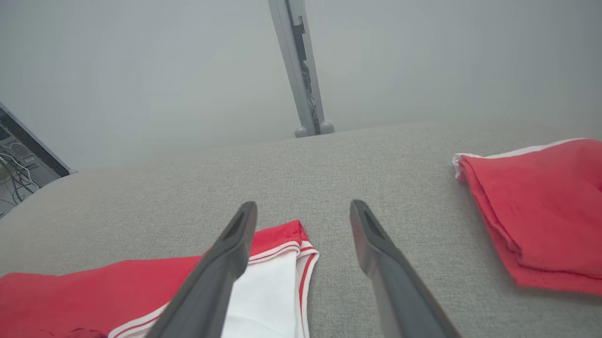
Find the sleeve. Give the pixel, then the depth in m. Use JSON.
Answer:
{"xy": [273, 287], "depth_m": 0.183}

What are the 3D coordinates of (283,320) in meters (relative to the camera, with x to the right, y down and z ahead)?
(-0.012, 0.110, 0.166)

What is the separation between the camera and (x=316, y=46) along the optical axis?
53.5 cm

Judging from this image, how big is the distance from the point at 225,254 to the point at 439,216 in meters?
0.212

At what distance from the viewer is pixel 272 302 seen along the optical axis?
0.175 m

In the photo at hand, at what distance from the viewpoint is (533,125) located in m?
0.304

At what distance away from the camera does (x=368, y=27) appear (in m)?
0.493

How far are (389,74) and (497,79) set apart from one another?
242mm

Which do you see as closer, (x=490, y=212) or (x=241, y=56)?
(x=490, y=212)

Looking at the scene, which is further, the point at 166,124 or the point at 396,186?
the point at 166,124

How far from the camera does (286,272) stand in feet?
0.619

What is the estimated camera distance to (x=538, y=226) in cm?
15.3

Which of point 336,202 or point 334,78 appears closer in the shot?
point 336,202

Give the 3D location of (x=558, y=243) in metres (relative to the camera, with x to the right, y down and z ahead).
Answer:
(0.170, 0.049, 0.143)

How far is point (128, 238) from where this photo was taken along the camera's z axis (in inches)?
11.49

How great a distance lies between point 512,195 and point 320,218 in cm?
16.3

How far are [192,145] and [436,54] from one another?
0.722 m

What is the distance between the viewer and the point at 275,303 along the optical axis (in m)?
0.175
